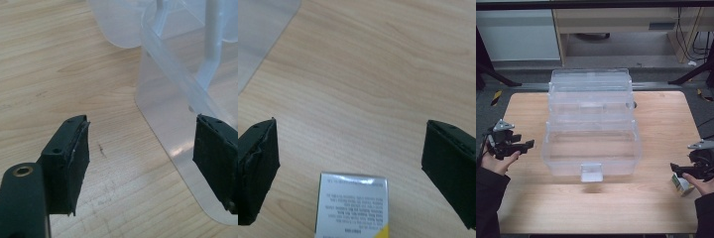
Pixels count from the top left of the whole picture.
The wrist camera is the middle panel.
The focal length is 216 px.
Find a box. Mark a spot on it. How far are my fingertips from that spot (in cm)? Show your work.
Where the fingertips would meet: pixel (348, 131), depth ≈ 11.2 cm
Box: pixel (352, 204), depth ≈ 13.6 cm
Forward = object depth - fingertip depth = 13.6 - 11.2 = 2.4 cm
Right of the fingertips ≈ 0.4 cm
Down from the fingertips ≈ 4.8 cm
Total distance = sqrt(forward^2 + right^2 + down^2) = sqrt(2.4^2 + 0.4^2 + 4.8^2) = 5.4 cm
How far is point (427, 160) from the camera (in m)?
0.096
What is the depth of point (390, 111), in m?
0.210
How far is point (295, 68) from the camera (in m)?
0.229
